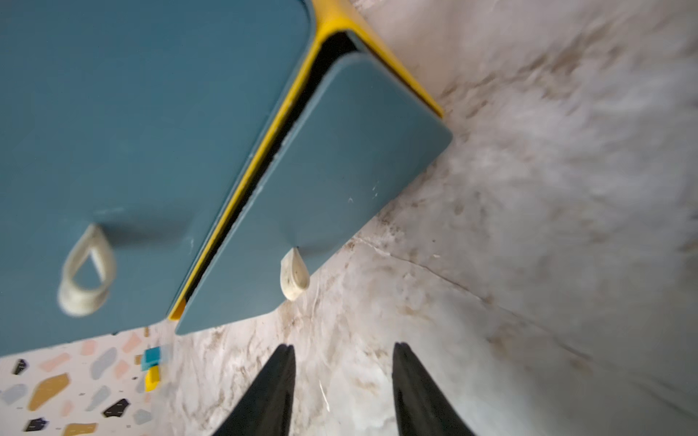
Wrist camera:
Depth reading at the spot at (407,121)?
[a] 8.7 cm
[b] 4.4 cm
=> [a]
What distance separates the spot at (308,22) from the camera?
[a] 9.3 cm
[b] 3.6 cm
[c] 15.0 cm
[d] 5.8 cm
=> [d]
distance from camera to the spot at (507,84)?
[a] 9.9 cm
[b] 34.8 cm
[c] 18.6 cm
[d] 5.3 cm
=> [a]
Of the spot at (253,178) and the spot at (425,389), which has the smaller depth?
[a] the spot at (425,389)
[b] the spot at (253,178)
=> [a]
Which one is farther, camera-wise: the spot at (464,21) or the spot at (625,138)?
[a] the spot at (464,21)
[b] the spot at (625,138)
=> [a]
